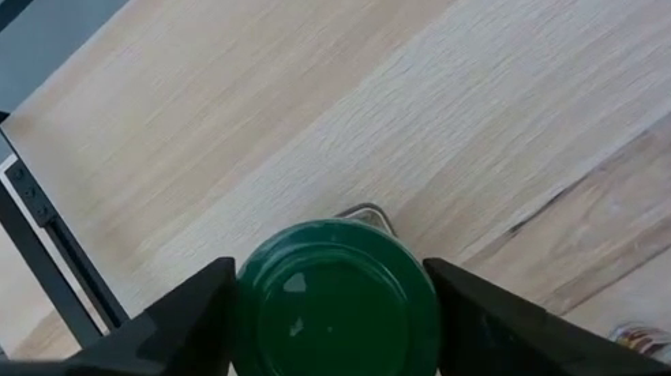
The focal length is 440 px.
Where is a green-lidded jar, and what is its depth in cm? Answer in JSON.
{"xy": [336, 329], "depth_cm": 8.6}
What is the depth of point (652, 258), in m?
0.298
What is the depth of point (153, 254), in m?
0.211
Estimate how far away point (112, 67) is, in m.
0.216
